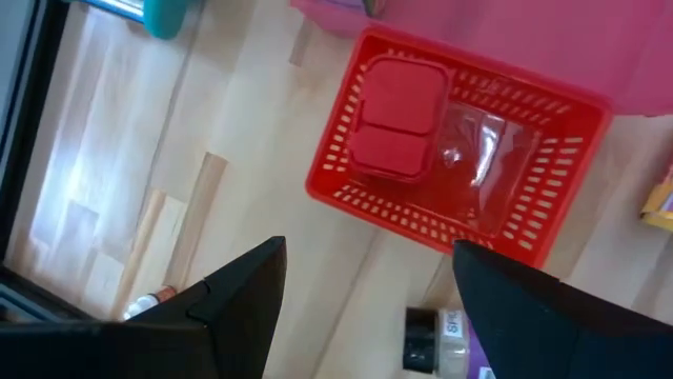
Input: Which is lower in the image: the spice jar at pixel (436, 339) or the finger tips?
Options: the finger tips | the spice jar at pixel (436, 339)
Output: the spice jar at pixel (436, 339)
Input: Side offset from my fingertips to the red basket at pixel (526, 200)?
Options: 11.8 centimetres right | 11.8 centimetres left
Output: 11.8 centimetres right
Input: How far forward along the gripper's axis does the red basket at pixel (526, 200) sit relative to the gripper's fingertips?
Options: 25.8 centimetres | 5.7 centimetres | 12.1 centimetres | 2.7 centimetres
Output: 12.1 centimetres
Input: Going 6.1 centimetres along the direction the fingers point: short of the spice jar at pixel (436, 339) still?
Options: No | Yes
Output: Yes
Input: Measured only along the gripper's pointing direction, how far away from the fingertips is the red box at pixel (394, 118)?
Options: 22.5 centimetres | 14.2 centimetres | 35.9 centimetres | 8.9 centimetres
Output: 8.9 centimetres
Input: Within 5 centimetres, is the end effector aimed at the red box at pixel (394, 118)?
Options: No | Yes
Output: Yes
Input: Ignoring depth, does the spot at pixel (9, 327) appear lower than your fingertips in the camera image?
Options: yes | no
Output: yes
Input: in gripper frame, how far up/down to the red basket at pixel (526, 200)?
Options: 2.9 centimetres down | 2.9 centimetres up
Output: 2.9 centimetres down
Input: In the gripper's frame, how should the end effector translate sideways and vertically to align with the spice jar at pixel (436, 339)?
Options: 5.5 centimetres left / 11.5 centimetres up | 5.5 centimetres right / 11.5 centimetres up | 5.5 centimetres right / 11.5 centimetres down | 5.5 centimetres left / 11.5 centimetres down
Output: 5.5 centimetres right / 11.5 centimetres down
